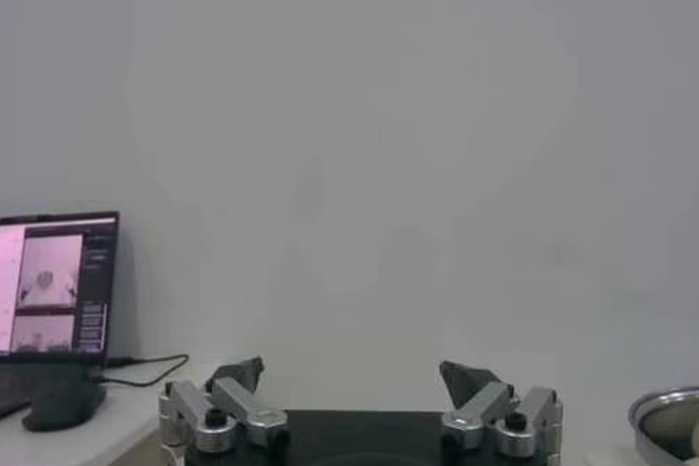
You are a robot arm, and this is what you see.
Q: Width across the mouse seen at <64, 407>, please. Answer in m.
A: 0.046m
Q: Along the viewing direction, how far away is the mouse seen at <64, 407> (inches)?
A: 19.0in
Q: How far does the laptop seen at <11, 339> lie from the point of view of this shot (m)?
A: 0.726m
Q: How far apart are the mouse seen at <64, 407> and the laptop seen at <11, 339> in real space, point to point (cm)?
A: 33.6cm
